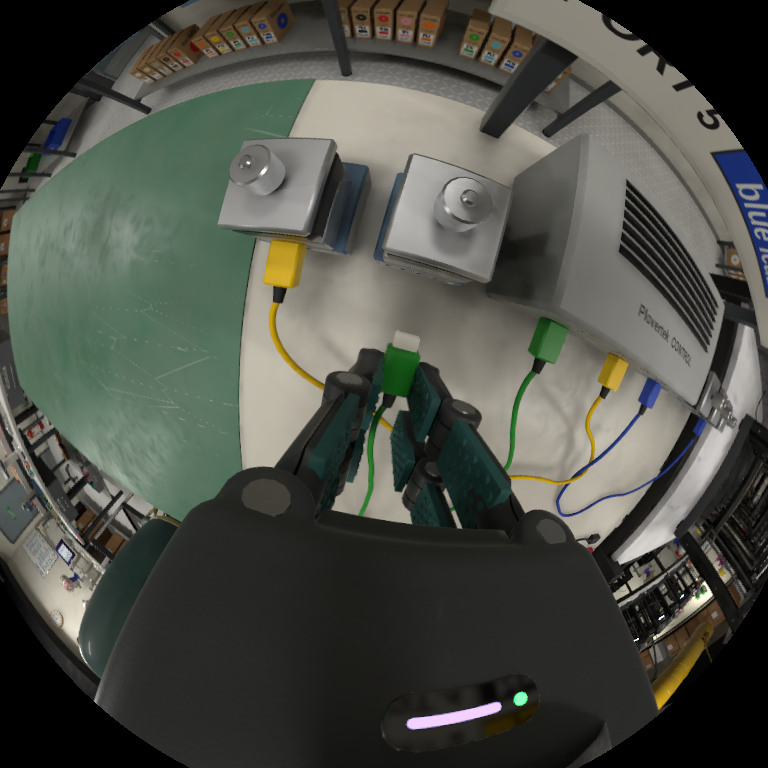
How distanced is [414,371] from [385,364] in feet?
0.048

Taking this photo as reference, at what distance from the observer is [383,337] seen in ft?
0.582

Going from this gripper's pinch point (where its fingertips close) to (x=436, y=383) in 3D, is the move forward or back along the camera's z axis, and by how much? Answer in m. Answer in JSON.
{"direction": "back", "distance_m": 0.020}

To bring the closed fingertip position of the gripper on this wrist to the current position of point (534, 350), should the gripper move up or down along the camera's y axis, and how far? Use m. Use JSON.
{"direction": "up", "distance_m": 0.034}

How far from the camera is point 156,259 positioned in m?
0.146

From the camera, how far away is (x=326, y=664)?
1.4 centimetres

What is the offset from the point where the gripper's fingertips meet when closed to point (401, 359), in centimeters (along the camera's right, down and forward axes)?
(0.6, -2.6, -0.4)

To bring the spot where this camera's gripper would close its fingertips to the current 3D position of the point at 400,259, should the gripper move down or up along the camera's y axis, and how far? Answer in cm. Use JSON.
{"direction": "up", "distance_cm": 6.6}

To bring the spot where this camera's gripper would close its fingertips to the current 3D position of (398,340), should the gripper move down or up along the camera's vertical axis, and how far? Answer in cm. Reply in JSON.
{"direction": "up", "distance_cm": 3.6}

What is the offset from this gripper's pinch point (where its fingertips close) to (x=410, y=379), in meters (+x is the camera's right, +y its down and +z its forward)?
(0.011, -0.017, 0.000)

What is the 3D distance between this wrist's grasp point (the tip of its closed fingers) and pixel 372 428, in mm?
23

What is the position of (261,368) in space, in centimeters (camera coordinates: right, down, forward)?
(-9.6, -1.2, 18.7)

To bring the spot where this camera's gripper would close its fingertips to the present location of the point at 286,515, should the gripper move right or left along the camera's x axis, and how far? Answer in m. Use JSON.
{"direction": "left", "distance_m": 0.017}

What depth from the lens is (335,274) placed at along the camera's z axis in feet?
0.528

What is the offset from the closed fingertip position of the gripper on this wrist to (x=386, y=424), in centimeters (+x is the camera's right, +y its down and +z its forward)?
(0.0, 1.3, 4.8)

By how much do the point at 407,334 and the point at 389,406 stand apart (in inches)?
1.55

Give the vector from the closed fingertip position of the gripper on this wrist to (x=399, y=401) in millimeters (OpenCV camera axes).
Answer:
(10, -1, 68)

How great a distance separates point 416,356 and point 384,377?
0.062 ft

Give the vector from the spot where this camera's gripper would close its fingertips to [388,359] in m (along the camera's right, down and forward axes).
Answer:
(0.000, -0.026, -0.004)

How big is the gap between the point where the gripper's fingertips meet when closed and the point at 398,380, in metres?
0.017
